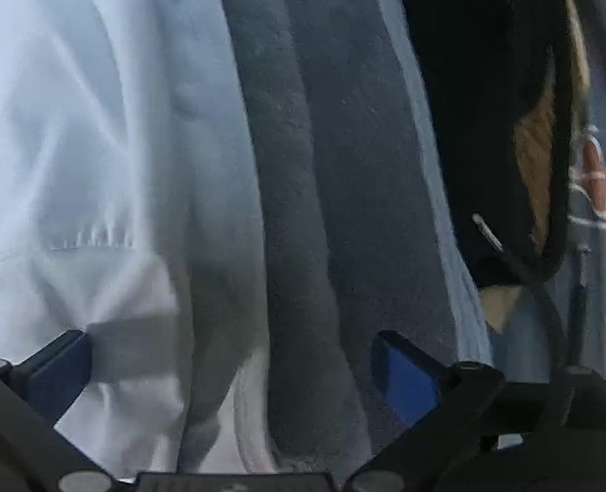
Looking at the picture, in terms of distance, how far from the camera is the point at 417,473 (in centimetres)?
6.5

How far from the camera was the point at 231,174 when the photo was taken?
13.6 cm

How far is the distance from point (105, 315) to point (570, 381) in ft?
0.352

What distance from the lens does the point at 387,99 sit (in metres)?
0.174

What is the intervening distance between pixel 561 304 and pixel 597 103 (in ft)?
0.293

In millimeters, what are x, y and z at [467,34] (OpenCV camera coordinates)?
(70, -85, 187)

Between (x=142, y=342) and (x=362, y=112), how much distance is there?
113 millimetres

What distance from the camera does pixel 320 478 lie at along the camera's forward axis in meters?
0.063

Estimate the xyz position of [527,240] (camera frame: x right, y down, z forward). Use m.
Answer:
(0.090, -0.001, 0.188)

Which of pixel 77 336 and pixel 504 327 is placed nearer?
pixel 77 336

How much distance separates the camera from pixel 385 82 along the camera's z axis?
0.175 metres

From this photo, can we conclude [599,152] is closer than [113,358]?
No

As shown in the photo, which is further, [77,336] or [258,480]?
[77,336]

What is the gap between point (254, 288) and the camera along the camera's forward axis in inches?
5.36

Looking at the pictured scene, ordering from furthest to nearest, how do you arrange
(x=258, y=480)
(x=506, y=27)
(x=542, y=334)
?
(x=542, y=334), (x=506, y=27), (x=258, y=480)

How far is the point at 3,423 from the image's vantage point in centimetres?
6.6

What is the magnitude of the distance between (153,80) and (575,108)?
172 millimetres

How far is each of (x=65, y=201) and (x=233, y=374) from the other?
68mm

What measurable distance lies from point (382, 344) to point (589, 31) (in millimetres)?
171

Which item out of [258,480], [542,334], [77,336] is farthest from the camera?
[542,334]

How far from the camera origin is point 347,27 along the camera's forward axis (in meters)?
0.183

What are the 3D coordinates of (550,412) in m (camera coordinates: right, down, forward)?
(0.045, 0.030, 0.079)

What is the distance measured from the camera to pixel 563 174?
189 millimetres
